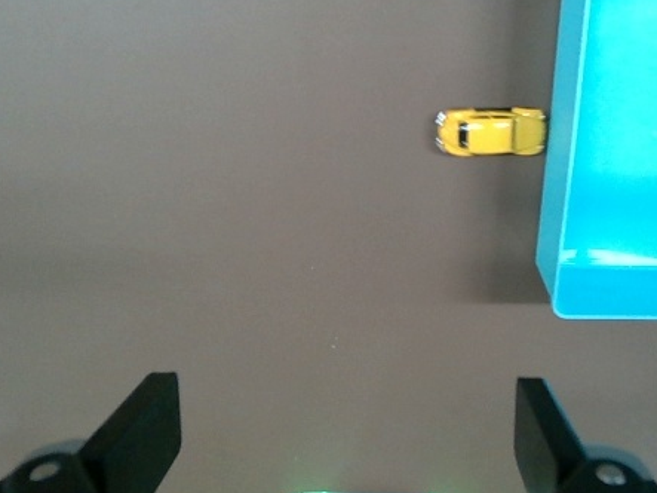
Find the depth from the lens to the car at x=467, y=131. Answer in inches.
Roughly 22.4 in from the viewpoint.
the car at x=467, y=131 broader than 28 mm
yes
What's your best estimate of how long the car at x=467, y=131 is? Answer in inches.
About 4.4 in, I think.
